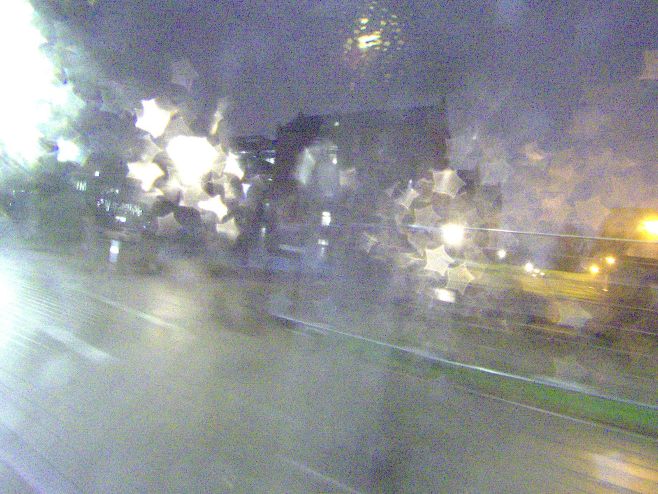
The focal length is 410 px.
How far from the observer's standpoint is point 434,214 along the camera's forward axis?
44.6ft

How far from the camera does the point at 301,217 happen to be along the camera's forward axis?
54717mm

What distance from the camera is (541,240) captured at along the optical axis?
507cm

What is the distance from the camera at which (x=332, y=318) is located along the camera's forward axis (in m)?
10.1

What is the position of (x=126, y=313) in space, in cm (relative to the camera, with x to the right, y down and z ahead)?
(-387, 123, 774)

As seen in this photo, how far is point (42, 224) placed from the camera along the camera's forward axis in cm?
2013

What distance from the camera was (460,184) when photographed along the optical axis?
13.3 m

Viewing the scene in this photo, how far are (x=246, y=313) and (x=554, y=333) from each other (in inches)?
322

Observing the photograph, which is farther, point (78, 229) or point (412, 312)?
point (78, 229)

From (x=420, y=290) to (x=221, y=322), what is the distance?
26.0 feet

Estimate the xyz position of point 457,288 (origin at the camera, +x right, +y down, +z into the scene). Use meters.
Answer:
(4.52, 1.41, 14.15)

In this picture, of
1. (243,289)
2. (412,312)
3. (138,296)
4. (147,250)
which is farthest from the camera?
(147,250)

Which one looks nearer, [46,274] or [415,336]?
[415,336]

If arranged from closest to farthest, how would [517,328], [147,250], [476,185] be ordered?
[517,328] < [476,185] < [147,250]

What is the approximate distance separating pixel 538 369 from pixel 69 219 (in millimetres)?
21790

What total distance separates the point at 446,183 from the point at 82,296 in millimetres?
10770

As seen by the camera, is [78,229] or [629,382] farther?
[78,229]

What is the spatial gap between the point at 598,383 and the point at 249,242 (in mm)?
55757

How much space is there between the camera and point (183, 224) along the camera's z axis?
18.0 m

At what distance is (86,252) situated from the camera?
68.5ft

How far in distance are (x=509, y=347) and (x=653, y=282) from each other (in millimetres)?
6070

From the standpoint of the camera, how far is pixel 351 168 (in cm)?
215

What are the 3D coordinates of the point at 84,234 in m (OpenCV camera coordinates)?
(-12.52, -0.63, 20.92)
